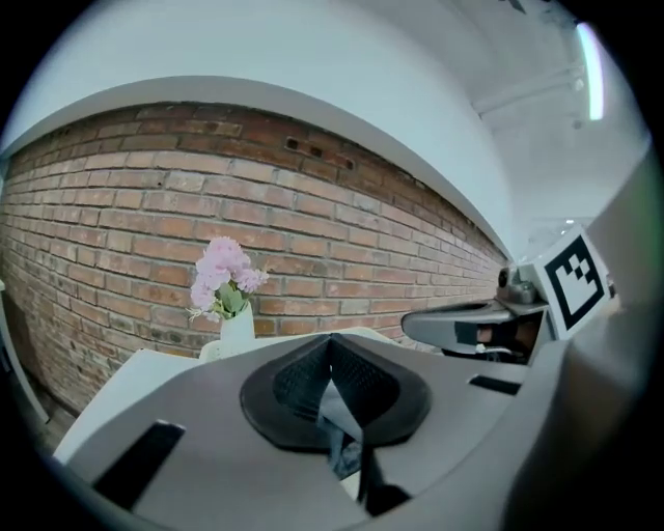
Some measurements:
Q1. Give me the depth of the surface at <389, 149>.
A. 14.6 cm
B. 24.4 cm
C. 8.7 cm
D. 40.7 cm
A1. D

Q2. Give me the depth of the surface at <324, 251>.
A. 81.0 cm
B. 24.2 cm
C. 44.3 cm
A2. C

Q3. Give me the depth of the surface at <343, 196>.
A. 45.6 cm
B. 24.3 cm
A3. A

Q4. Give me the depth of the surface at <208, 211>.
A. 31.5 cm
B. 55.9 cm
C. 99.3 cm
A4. A

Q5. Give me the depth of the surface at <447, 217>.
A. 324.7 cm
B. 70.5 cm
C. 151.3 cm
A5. B

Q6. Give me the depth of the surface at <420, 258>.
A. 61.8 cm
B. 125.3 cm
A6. A

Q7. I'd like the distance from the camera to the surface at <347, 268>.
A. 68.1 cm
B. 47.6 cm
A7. B

